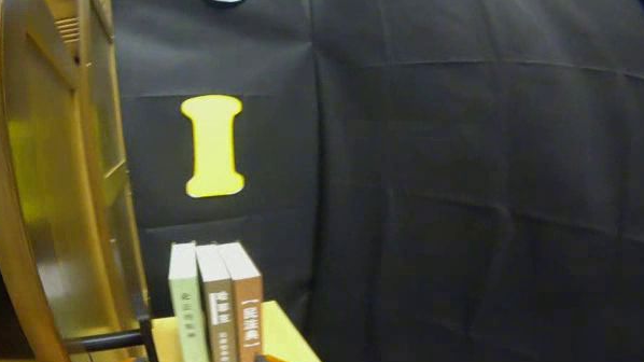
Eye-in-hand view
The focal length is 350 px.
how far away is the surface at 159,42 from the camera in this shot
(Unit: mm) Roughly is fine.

Estimated at 793 mm.

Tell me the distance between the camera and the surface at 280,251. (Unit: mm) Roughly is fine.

I'd estimate 1020 mm.

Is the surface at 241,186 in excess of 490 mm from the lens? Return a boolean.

true

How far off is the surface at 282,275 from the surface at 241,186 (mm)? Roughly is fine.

Just about 340 mm.

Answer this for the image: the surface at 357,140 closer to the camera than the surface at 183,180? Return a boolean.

false

